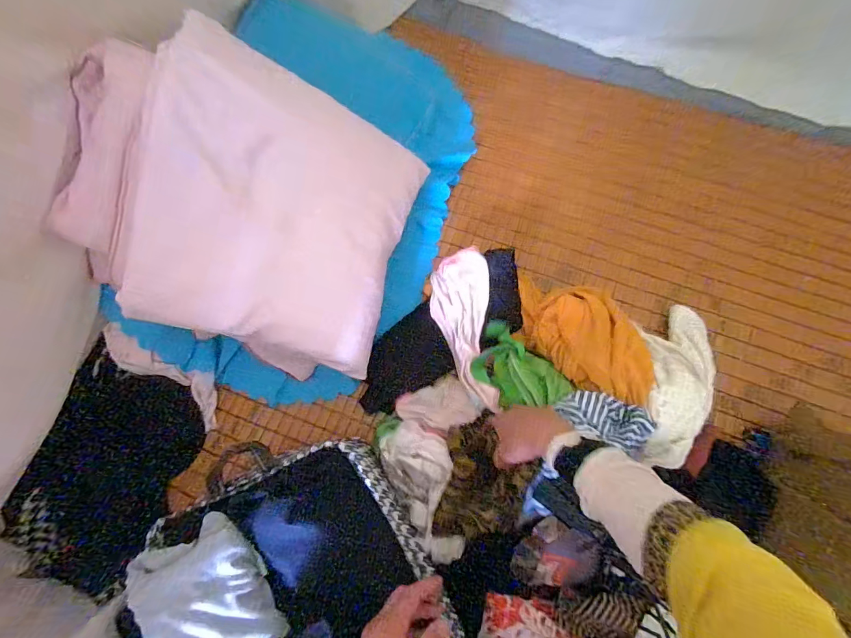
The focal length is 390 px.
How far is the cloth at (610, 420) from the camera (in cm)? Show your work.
Opposite edges: (558, 401), (647, 440)
Physical size ≈ 13.7 cm
Size in the image = √((647 - 558)² + (440 - 401)²) = 97 px
Depth = focal length × physical size / size in the image = 390 × 13.7 / 97 = 55.1 cm
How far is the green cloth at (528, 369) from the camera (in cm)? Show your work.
Opposite edges: (484, 330), (563, 399)
Physical size ≈ 16.6 cm
Size in the image = √((563 - 484)² + (399 - 330)²) = 105 px
Depth = focal length × physical size / size in the image = 390 × 16.6 / 105 = 61.7 cm
